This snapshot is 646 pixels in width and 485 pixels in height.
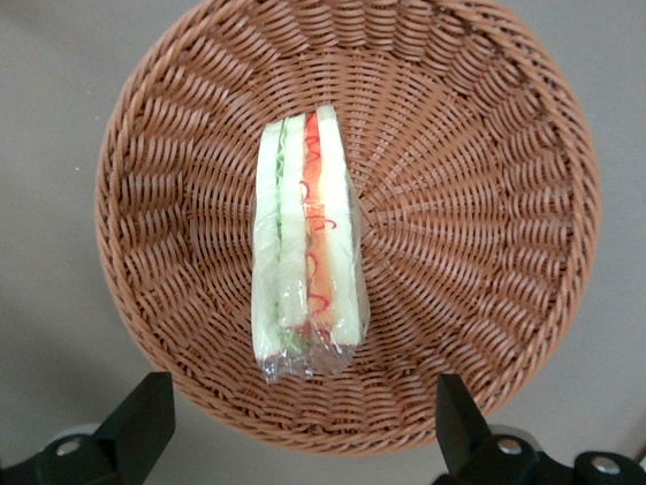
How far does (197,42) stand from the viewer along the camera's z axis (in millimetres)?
250

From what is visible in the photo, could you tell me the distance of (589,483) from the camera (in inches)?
3.50

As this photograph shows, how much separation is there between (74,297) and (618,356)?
0.402 metres

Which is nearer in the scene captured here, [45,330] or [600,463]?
[600,463]

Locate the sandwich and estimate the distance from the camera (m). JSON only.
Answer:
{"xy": [306, 255], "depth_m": 0.213}

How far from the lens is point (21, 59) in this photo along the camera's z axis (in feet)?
1.009

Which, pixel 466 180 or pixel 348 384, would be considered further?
pixel 348 384

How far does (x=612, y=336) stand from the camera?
0.315 meters

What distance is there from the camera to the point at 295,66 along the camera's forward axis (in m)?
0.285

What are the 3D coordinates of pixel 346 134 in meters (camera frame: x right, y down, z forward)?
(0.015, -0.070, 0.288)

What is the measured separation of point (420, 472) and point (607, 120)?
0.952 feet

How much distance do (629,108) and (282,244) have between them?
0.825 feet

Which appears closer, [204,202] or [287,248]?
[287,248]

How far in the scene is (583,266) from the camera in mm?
250

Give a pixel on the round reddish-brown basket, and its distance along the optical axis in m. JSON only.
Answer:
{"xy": [488, 128], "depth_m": 0.282}

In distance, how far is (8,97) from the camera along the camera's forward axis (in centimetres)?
31.3

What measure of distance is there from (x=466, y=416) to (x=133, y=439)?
3.52 inches

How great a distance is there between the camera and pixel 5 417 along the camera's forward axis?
356 mm

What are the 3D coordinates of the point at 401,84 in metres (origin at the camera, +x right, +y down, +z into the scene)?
(0.050, -0.101, 0.282)
